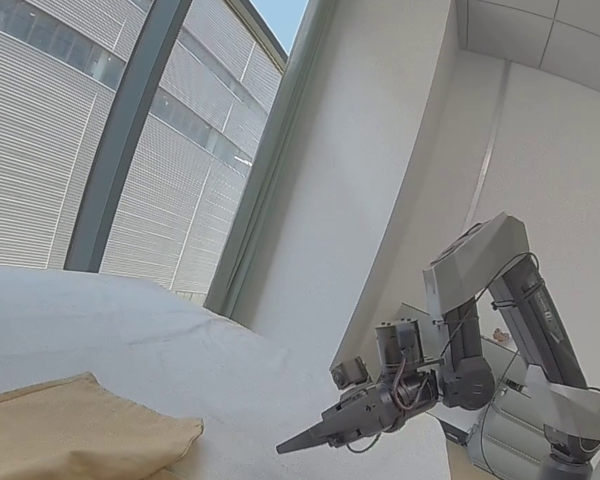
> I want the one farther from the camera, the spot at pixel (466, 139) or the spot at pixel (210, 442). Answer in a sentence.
When the spot at pixel (466, 139) and the spot at pixel (210, 442) are compared by camera distance, the farther is the spot at pixel (466, 139).
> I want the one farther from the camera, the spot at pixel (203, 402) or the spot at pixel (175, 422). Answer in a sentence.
When the spot at pixel (203, 402) and the spot at pixel (175, 422) are compared by camera distance, the farther is the spot at pixel (203, 402).
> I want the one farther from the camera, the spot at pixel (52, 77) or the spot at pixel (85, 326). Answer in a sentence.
When the spot at pixel (52, 77) and the spot at pixel (85, 326) are compared by camera distance, the farther is the spot at pixel (52, 77).
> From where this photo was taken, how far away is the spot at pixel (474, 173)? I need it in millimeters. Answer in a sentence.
Seen from the camera, the spot at pixel (474, 173) lies at a depth of 2762 mm.
